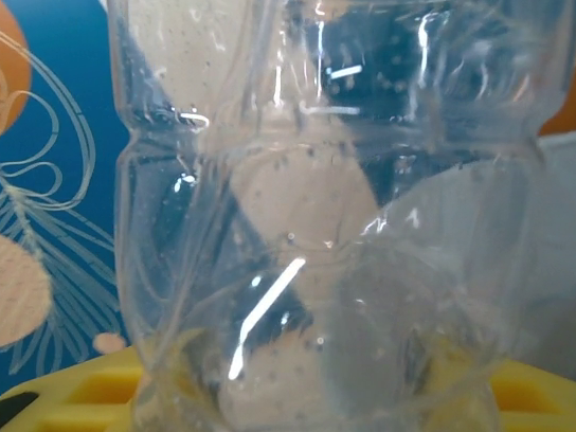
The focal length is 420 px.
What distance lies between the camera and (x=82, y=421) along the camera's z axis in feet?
0.199

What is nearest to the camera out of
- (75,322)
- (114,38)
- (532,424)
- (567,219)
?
(532,424)

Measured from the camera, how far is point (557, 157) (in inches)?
11.16

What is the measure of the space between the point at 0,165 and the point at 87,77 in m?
0.124

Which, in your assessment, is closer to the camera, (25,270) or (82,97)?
(82,97)

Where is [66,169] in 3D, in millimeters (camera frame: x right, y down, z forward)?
(-205, -43, 390)

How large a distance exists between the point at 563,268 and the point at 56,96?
0.442 metres

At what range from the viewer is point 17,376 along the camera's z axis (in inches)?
20.46

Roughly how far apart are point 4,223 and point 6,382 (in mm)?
233

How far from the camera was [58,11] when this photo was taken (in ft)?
1.068

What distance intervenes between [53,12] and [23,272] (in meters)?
0.267

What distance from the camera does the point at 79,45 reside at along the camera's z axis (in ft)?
1.108

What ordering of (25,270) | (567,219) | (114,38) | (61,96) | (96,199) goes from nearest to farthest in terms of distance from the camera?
(567,219)
(114,38)
(61,96)
(96,199)
(25,270)

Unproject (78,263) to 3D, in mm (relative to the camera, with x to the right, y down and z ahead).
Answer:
(-217, 49, 441)

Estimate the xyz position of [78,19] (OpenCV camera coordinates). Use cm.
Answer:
(-16.6, -15.6, 32.8)

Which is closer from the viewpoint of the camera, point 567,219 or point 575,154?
point 575,154

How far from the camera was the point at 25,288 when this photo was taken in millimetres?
456

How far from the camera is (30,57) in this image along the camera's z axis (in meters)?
0.342

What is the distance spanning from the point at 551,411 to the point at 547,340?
1.110 ft

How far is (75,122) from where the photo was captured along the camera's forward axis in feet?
1.209

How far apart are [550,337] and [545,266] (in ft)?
0.204

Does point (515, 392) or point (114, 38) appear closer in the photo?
point (515, 392)

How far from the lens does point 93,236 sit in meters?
0.426
